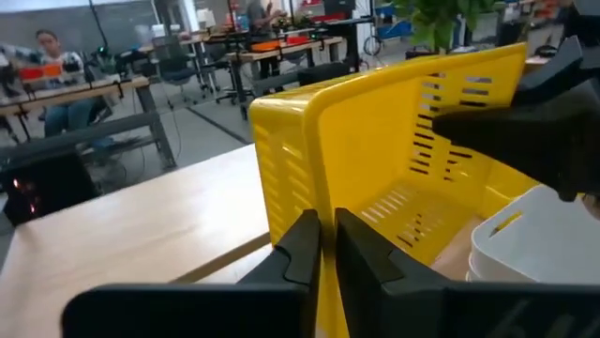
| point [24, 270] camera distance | 0.24 metres |
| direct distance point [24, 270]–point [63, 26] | 4.36 metres |
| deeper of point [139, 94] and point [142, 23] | Point [142, 23] |
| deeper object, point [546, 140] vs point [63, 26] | Point [63, 26] |
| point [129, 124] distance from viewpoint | 2.65 metres |
